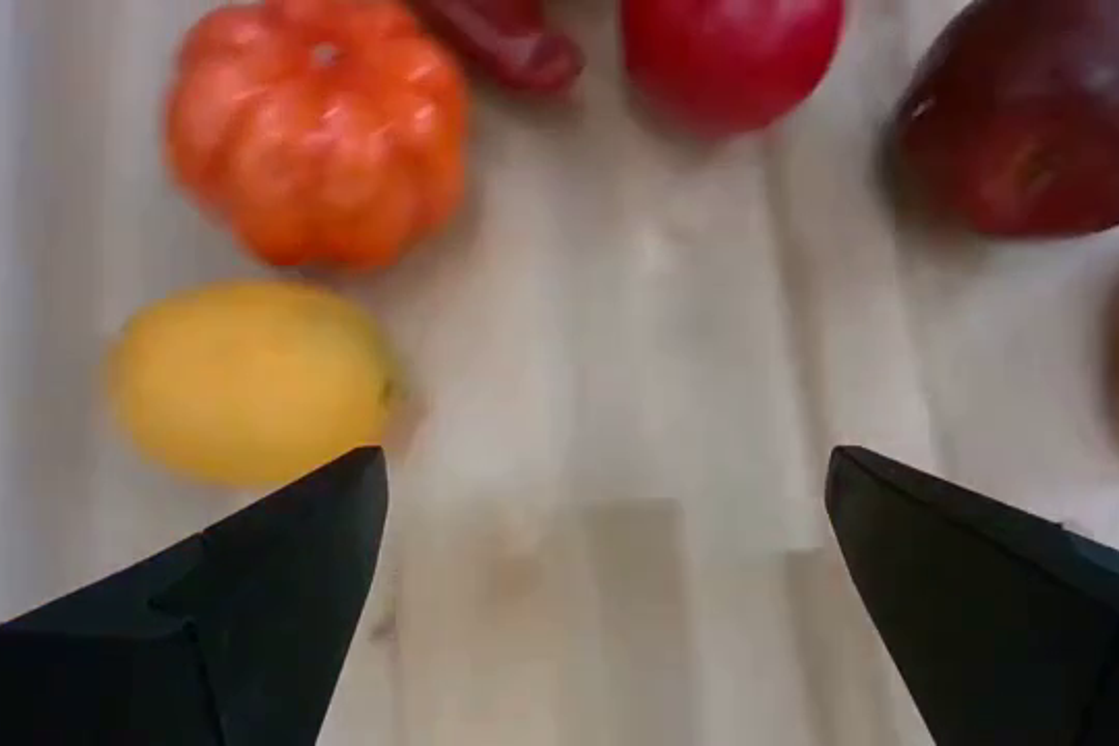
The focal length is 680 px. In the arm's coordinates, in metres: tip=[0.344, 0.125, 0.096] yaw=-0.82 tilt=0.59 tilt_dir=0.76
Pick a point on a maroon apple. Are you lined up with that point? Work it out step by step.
Maroon apple: at (1045, 115)
Going straight down, the gripper lands at: (595, 504)
Offset right in the picture: about 0.115 m
Offset up in the picture: about 0.097 m
Picture right, in the arm's axes = (cos(yaw), sin(yaw)) = (cos(-0.82), sin(-0.82)) = (0.682, -0.731)
Picture up, in the arm's axes = (-sin(yaw), cos(yaw)) = (0.731, 0.682)
Move = offset right * picture right + offset up * picture up = 0.115 * (0.682, -0.731) + 0.097 * (0.731, 0.682) = (0.149, -0.018) m
Goal = tip + move = (0.344, 0.125) + (0.149, -0.018) = (0.493, 0.107) m
Distance to move = sqrt(0.149^2 + (-0.018)^2) = 0.150 m
Lined up (within 0.02 m)? 0.150 >= 0.02, so no
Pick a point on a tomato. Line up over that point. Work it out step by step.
Tomato: at (726, 59)
Going straight down, the gripper lands at: (595, 504)
Offset right in the picture: about 0.034 m
Offset up in the picture: about 0.117 m
Picture right, in the arm's axes = (cos(yaw), sin(yaw)) = (cos(-0.82), sin(-0.82)) = (0.682, -0.731)
Picture up, in the arm's axes = (-sin(yaw), cos(yaw)) = (0.731, 0.682)
Move = offset right * picture right + offset up * picture up = 0.034 * (0.682, -0.731) + 0.117 * (0.731, 0.682) = (0.109, 0.055) m
Goal = tip + move = (0.344, 0.125) + (0.109, 0.055) = (0.453, 0.180) m
Distance to move = sqrt(0.109^2 + 0.055^2) = 0.122 m
Already lined up (within 0.02 m)? 0.122 >= 0.02, so no
